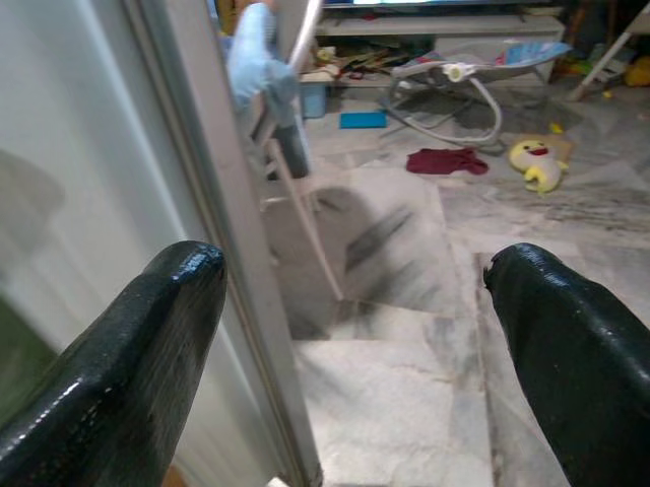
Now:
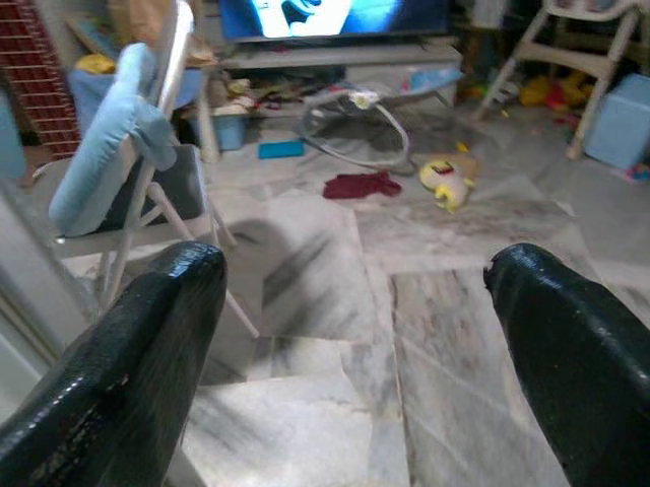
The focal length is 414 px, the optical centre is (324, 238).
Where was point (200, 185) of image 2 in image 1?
[304, 146]
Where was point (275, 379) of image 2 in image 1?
[358, 341]
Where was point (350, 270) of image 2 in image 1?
[433, 245]
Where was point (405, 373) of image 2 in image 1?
[488, 351]
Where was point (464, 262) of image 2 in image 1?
[554, 247]
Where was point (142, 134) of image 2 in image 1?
[272, 90]
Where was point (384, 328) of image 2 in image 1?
[467, 304]
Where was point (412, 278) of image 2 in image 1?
hidden
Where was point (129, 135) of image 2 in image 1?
[260, 90]
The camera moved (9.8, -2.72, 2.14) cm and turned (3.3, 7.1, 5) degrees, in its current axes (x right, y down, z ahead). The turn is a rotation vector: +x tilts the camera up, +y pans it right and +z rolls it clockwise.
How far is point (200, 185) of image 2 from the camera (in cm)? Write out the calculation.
Match in image 1: (304, 146)
Lens distortion: small
Corrected for the turn = (304, 146) rotated by (-3.3, -7.1, -5) degrees = (246, 174)
Shift in x = 246 - 200 = 46 px
Pixels from centre = 246 - 324 = -78 px
Depth = (focal length · move right - pixels from centre · move ahead) / shift = (414 · 9.8 - (-78) · 2.14) / 46 = (4057.2 - (-166.92)) / 46 = 4224.12 / 46 = 91.8 cm
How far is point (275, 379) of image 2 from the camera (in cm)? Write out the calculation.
Match in image 1: (358, 341)
Lens distortion: small
Corrected for the turn = (358, 341) rotated by (-3.3, -7.1, -5) degrees = (317, 365)
Shift in x = 317 - 275 = 42 px
Pixels from centre = 317 - 324 = -7 px
Depth = (focal length · move right - pixels from centre · move ahead) / shift = (414 · 9.8 - (-7) · 2.14) / 42 = (4057.2 - (-14.98)) / 42 = 4072.18 / 42 = 97.0 cm
